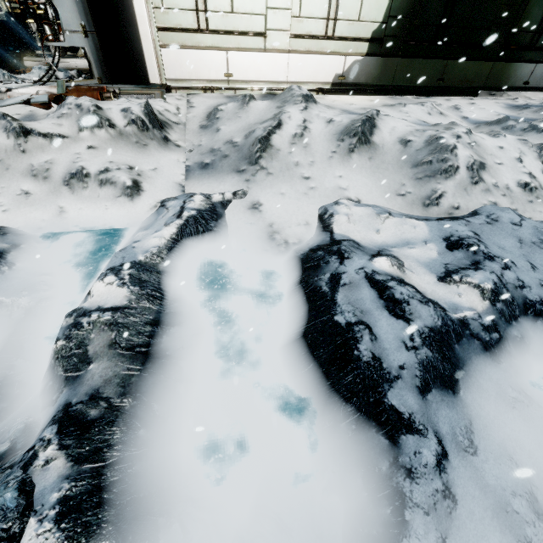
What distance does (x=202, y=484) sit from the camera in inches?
86.4

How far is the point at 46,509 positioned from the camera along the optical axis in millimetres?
1747

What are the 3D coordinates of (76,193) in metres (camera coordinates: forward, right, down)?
(4.75, -3.41, -1.37)

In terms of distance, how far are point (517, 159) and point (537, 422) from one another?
18.6ft

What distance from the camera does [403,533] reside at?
1869 mm

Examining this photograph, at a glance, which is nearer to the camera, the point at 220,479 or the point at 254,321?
the point at 220,479

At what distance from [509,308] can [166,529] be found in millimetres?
4091

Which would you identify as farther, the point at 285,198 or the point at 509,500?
the point at 285,198

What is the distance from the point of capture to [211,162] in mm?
5750

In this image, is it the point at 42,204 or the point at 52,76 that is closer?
the point at 42,204

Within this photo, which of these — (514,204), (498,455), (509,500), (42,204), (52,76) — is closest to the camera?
(509,500)

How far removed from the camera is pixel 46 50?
1304 cm

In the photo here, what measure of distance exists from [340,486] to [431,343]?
1.50m

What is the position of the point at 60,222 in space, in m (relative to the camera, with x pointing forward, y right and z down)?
(4.48, -3.48, -0.81)

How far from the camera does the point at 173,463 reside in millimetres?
2246

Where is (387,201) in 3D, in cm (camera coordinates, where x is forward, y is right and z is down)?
(521, 222, -134)

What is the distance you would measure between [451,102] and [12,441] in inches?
507

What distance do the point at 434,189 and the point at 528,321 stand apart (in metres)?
2.93

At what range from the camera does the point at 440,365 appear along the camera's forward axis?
259 centimetres

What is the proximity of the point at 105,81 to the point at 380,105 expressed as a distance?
7988mm

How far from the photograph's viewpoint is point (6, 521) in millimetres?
1644

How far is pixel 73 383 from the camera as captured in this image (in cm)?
245

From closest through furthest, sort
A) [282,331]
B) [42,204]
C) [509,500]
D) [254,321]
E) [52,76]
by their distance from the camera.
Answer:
[509,500]
[282,331]
[254,321]
[42,204]
[52,76]
